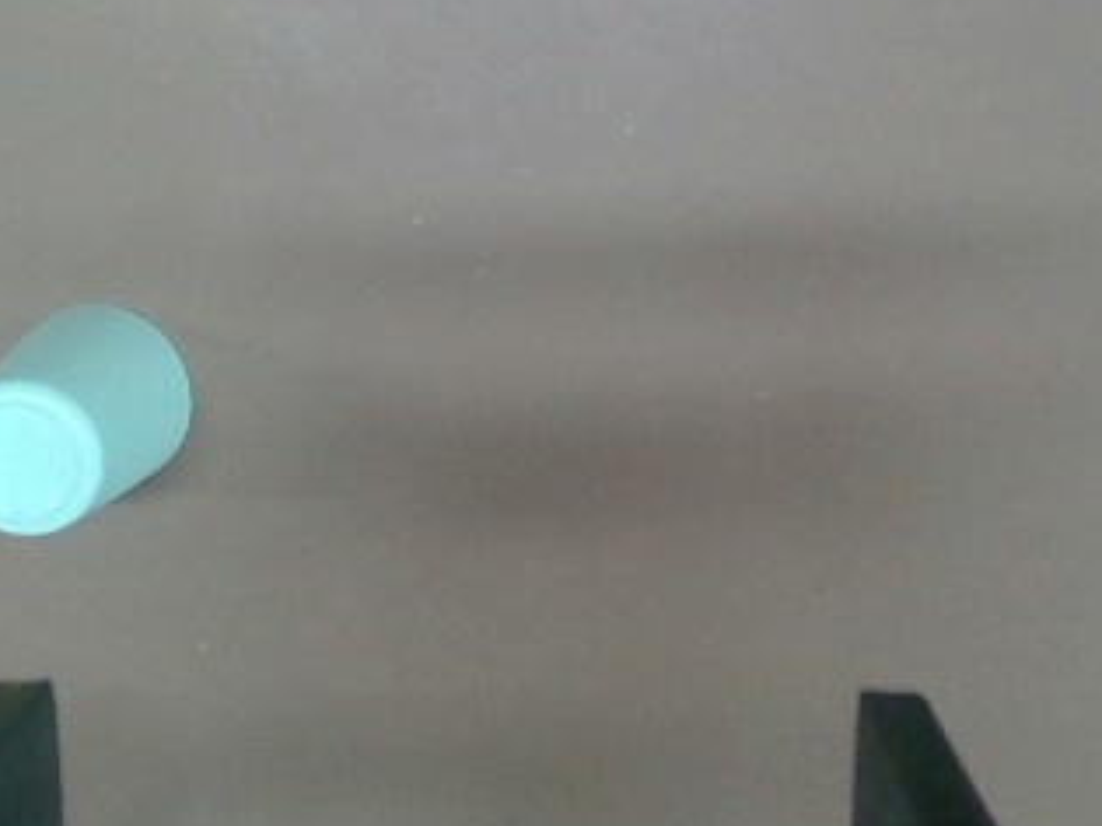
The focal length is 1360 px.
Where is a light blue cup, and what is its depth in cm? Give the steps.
Location: (82, 414)
Edge pixels: (8, 354), (123, 491)
Size in the image = √((123 − 8)² + (491 − 354)²) = 179 px
Real size ≈ 6.4 cm
Distance = focal length × real size ÷ size in the image = 1360 × 6.4 ÷ 179 = 48.6 cm
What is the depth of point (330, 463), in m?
0.555
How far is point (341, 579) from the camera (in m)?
0.563
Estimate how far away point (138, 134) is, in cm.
53.4
